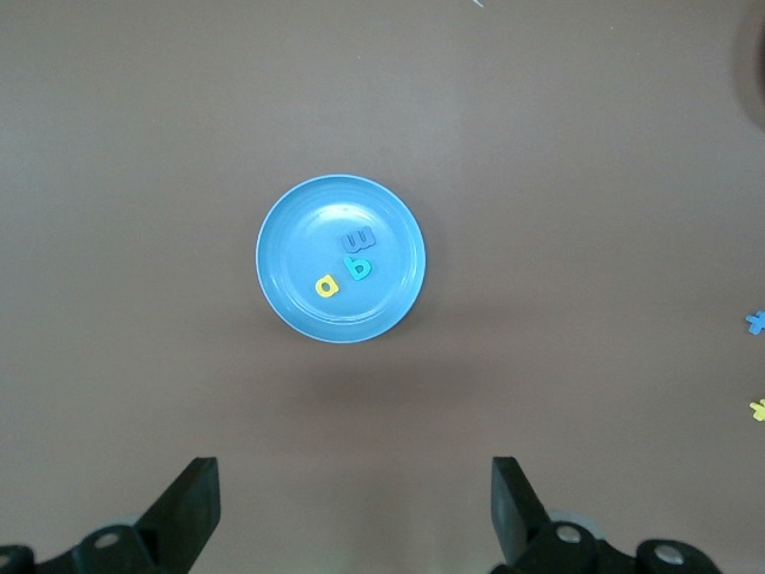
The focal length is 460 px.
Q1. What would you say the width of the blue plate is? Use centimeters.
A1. Roughly 19.7 centimetres.

